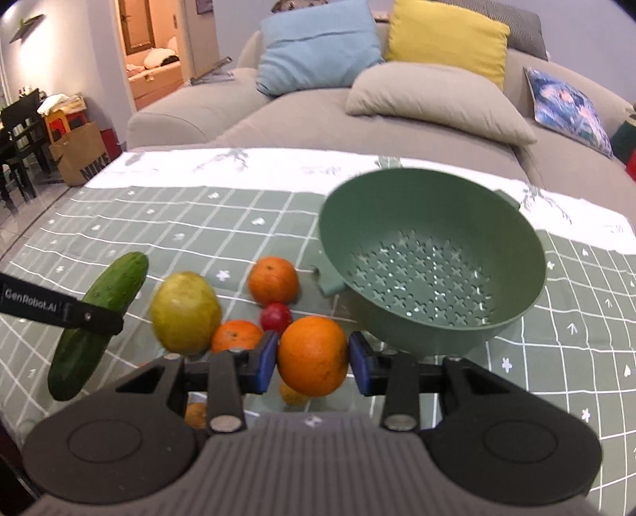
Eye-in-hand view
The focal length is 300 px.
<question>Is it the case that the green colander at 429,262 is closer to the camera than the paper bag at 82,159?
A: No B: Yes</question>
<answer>B: Yes</answer>
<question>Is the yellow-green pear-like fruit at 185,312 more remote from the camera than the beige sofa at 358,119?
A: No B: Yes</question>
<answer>A: No</answer>
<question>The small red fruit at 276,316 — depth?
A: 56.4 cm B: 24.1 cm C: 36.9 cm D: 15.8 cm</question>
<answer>B: 24.1 cm</answer>
